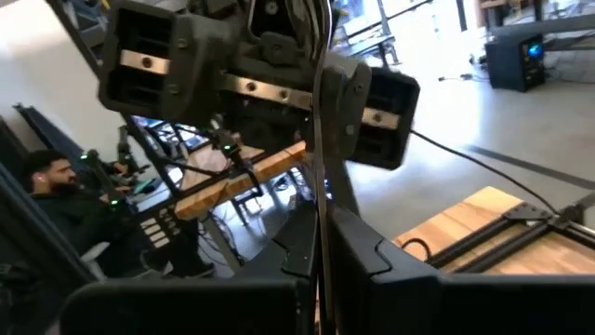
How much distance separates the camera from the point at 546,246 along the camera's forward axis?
555mm

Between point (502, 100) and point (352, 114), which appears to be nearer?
point (352, 114)

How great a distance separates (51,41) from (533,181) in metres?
4.923

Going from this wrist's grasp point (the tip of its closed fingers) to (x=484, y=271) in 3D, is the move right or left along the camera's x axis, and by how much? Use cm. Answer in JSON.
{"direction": "right", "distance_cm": 34.5}

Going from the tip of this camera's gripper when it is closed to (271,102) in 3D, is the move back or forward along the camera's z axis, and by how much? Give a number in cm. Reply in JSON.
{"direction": "forward", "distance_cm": 7.4}

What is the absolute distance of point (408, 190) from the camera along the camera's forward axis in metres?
2.301

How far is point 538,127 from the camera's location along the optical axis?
90.83 inches

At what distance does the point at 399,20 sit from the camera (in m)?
4.369

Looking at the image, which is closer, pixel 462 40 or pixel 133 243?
pixel 133 243

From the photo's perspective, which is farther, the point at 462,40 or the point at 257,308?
the point at 462,40

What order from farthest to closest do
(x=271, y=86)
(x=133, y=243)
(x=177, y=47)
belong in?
(x=133, y=243), (x=271, y=86), (x=177, y=47)

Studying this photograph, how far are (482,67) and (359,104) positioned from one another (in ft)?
14.291

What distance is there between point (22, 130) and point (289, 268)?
4475mm

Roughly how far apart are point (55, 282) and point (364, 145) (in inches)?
15.60

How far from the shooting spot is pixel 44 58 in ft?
11.597

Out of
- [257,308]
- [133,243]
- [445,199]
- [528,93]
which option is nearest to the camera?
[257,308]

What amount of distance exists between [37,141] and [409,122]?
438.5cm

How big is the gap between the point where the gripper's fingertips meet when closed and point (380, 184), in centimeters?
252.5

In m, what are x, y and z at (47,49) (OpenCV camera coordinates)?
(-2.927, -1.361, 3.537)

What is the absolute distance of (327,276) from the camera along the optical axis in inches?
3.45

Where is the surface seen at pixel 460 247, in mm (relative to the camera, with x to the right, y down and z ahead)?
(335, 166, 606)

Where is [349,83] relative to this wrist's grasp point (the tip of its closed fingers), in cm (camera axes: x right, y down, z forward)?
(1.9, -6.3, 5.4)

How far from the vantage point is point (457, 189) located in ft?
6.810

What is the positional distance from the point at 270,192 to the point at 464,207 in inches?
89.57

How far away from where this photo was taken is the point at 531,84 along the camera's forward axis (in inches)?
112.48

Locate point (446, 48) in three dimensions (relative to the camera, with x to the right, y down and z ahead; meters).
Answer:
(2.180, -1.668, 4.310)

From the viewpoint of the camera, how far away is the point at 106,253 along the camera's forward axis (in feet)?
5.166
